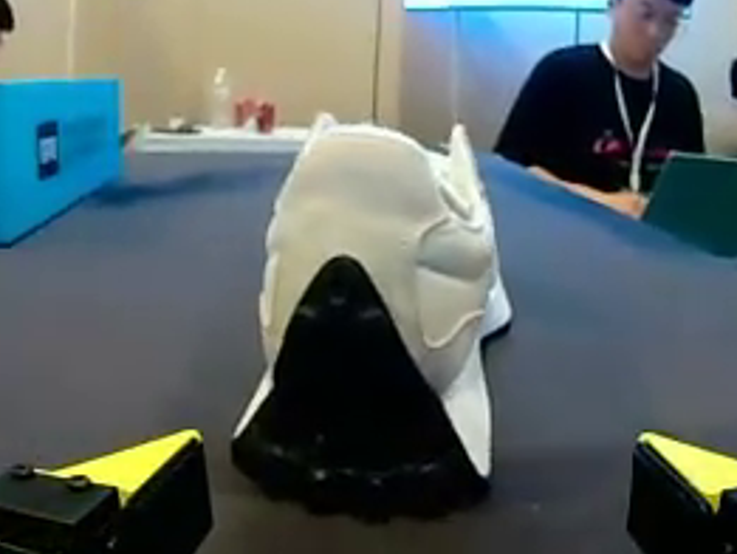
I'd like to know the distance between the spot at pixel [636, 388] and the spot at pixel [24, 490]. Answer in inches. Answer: 10.6 inches
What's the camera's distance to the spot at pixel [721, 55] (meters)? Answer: 2.055 meters
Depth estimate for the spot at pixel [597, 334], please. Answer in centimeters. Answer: 33.4 centimeters
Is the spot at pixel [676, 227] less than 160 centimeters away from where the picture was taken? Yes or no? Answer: yes
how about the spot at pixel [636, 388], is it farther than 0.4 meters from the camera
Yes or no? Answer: no
